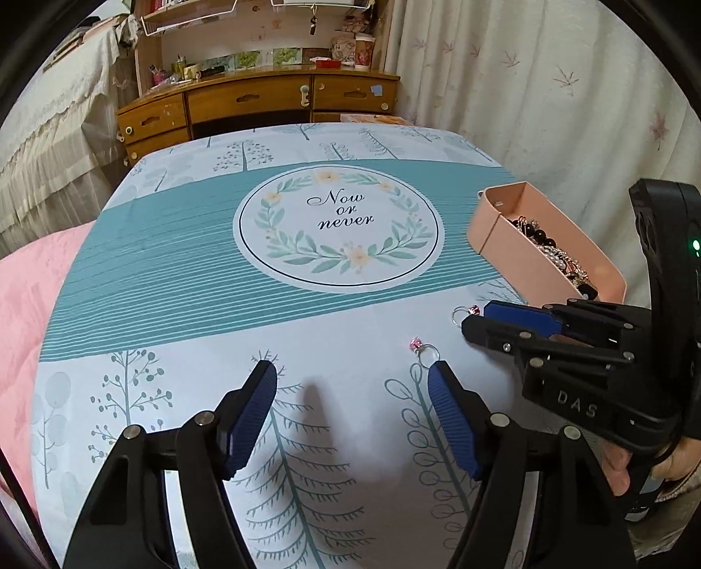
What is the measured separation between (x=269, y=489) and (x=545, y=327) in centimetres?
18.8

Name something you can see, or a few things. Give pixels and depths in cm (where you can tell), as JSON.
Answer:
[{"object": "pale tablecloth", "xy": [184, 306], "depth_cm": 16.9}, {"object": "curtain", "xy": [547, 88]}]

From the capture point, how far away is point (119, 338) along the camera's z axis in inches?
5.74

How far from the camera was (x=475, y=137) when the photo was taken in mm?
567

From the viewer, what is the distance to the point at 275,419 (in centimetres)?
13.2

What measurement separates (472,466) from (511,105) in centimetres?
69.2

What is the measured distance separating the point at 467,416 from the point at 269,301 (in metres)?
0.143

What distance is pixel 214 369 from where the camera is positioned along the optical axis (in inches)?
5.69

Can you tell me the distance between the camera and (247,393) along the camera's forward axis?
89 mm

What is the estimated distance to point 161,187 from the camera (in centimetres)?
26.9

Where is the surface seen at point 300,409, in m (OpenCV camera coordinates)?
(-0.027, 0.062, 0.137)

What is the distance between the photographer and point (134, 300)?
0.167 meters

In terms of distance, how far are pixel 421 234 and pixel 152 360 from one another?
0.789ft

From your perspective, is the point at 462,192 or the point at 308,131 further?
the point at 308,131

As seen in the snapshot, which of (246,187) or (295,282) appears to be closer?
(295,282)

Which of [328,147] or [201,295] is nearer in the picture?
[201,295]

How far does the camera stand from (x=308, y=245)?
0.703 ft

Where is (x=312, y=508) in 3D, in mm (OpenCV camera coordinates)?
(-19, 107, 104)
